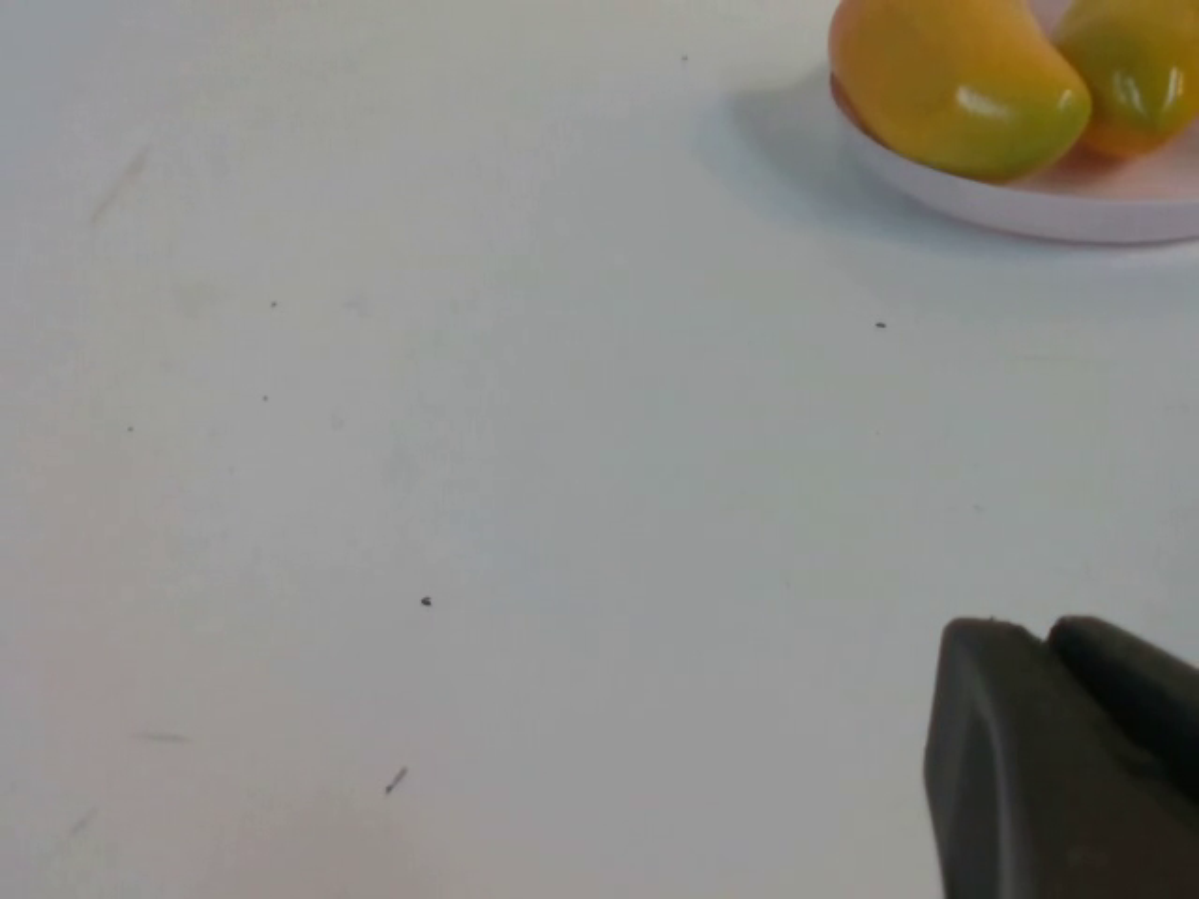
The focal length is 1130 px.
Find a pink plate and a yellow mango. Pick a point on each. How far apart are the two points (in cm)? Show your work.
Pink plate: pixel (1072, 210), depth ≈ 32.4 cm
Yellow mango: pixel (960, 83), depth ≈ 32.6 cm
Gap across the image ≈ 4.8 cm
Depth gap = 32.6 - 32.4 = 0.2 cm
Total distance = sqrt(gap across the image^2 + depth gap^2) = sqrt(4.8^2 + 0.2^2) = 4.8 cm
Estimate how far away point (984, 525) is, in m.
0.249
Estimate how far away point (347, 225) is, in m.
0.370
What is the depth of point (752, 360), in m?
0.298
